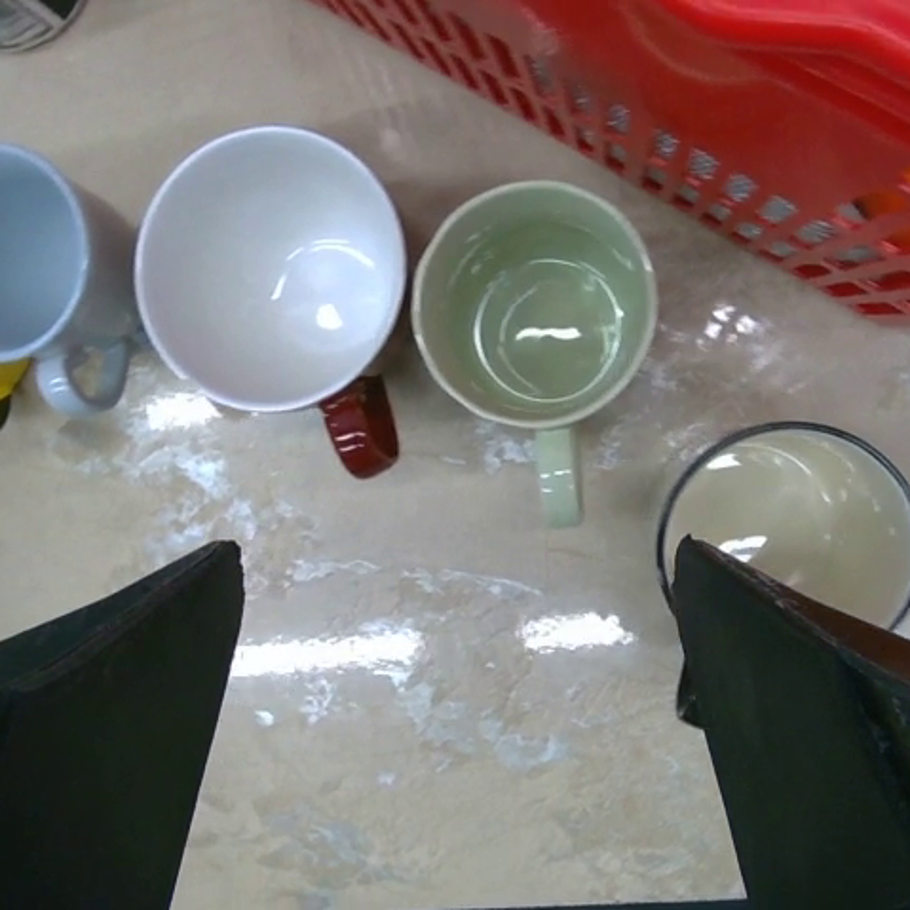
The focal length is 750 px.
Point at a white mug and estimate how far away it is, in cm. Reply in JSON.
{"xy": [274, 266], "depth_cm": 35.3}
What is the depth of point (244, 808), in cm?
39.5
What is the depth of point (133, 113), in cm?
38.2
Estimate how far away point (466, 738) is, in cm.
37.1
